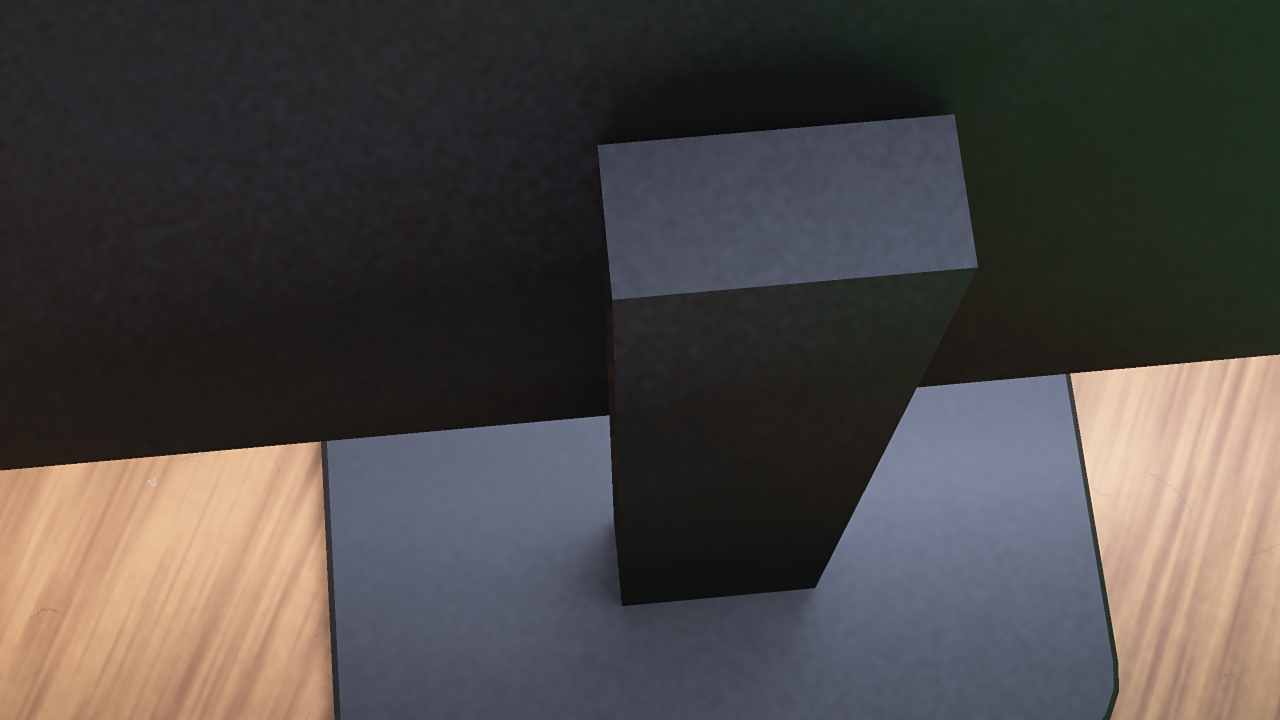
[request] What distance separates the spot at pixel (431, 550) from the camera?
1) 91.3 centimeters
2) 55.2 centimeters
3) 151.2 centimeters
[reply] 2
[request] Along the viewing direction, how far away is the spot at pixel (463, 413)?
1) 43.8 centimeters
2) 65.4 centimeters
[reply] 1
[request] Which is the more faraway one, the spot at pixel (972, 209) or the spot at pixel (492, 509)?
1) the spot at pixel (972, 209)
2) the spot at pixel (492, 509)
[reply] 2
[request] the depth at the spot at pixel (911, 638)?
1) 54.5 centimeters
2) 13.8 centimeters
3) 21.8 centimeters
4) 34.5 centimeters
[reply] 1
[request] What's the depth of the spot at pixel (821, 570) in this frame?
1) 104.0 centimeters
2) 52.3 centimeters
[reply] 2
